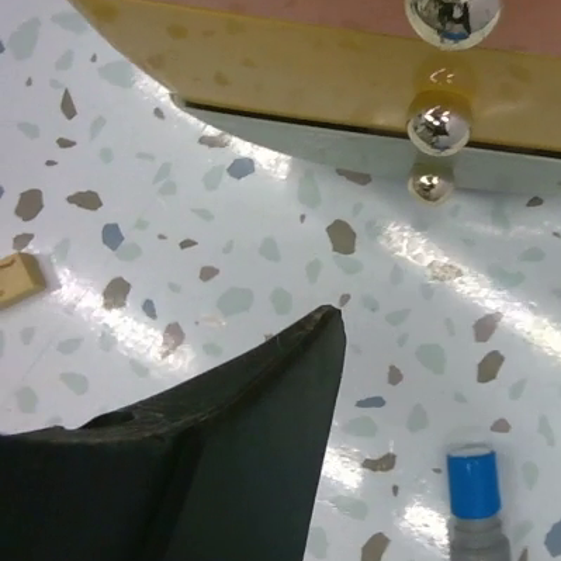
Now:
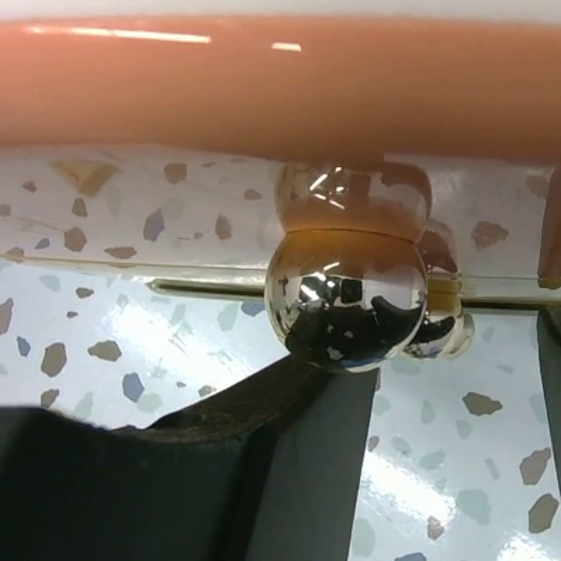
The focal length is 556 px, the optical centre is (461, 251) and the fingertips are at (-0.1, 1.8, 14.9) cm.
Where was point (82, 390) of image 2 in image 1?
[58, 235]
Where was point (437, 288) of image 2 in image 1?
[459, 93]
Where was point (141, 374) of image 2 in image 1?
[121, 225]
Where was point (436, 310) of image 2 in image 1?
[456, 114]
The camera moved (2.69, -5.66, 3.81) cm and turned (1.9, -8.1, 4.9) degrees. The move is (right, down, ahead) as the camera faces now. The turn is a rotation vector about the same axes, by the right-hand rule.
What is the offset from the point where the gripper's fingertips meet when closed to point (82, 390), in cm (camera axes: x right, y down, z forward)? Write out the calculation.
In image 1: (58, 235)
Lens distortion: small
Without the rotation = (58, 235) rotated by (-1.9, 8.1, -4.9) degrees = (168, 282)
Parallax in y = 282 - 390 = -108 px
Pixels from centre = 282 - 251 = 31 px
Depth = (focal length · move down - pixels from centre · move ahead) / parallax = (556 · (-5.66) - 31 · 3.81) / (-108) = (-3146.96 - 118.11) / (-108) = -3265.07 / (-108) = 30.2 cm
Right of the camera ≈ -20.9 cm
Down from the camera ≈ 7.7 cm
From the fingertips = (right, down, depth) - fingertips = (-20.9, 7.7, 30.2) - (-0.1, 1.8, 14.9) = (-20.8, 5.9, 15.3) cm
If I closed now, would that point be between the fingertips? no
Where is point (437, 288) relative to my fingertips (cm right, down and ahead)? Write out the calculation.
In image 1: (459, 93)
Lens distortion: small
Without the rotation = (459, 93) rotated by (-1.9, 8.1, -4.9) degrees = (525, 109)
Parallax in y = 109 - 288 = -179 px
Pixels from centre = 109 - 251 = -142 px
Depth = (focal length · move down - pixels from centre · move ahead) / parallax = (556 · (-5.66) - (-142) · 3.81) / (-179) = (-3146.96 - (-541.02)) / (-179) = -2605.94 / (-179) = 14.6 cm
Right of the camera = (x - centre x) · depth / focal length = (437 - 461) · 14.6 / 556 = -0.6 cm
Down from the camera = (y - centre y) · depth / focal length = (288 - 251) · 14.6 / 556 = 1.0 cm
From the fingertips = (right, down, depth) - fingertips = (-0.6, 1.0, 14.6) - (-0.1, 1.8, 14.9) = (-0.5, -0.8, -0.3) cm
If I closed now, would that point be between the fingertips? yes
